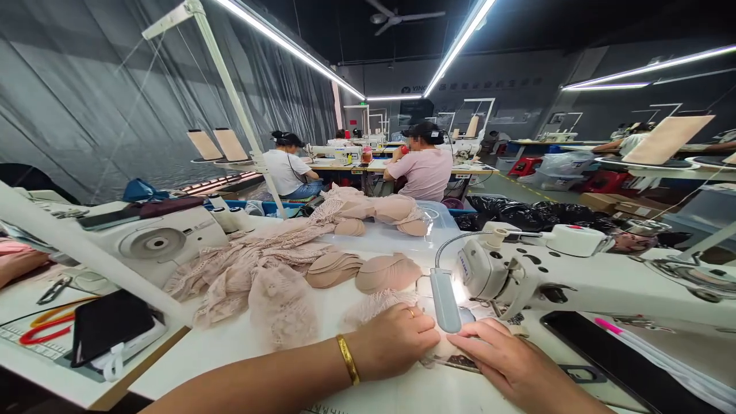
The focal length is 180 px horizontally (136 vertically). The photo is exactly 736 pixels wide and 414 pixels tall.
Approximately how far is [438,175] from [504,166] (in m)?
3.862

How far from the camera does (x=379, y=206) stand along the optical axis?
0.596 metres

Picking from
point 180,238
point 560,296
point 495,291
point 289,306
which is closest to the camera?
point 560,296

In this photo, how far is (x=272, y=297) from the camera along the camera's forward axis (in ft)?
1.129

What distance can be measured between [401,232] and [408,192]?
29.17 inches

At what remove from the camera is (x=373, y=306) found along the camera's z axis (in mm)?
332

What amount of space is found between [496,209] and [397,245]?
0.340 m

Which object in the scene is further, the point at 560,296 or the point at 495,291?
the point at 495,291

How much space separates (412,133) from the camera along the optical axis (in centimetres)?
110.2

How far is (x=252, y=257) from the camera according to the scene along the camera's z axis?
1.345ft

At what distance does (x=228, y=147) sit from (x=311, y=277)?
0.512m

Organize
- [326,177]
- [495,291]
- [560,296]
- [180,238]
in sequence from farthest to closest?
[326,177], [180,238], [495,291], [560,296]

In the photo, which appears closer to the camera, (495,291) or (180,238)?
(495,291)

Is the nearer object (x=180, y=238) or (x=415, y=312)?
(x=415, y=312)

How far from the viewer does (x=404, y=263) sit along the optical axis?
0.425 metres

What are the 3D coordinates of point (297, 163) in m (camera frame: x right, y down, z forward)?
(-0.523, -0.432, 1.337)

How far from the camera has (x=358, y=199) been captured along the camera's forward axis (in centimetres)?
59.1

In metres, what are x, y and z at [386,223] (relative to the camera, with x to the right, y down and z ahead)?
(0.066, 0.077, 0.605)

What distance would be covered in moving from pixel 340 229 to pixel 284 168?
3.462ft

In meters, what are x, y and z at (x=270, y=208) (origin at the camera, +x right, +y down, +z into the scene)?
(-0.491, 0.011, 0.904)

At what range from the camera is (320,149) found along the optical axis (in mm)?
1726

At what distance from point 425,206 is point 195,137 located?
2.731 feet

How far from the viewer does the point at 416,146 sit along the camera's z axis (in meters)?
1.135
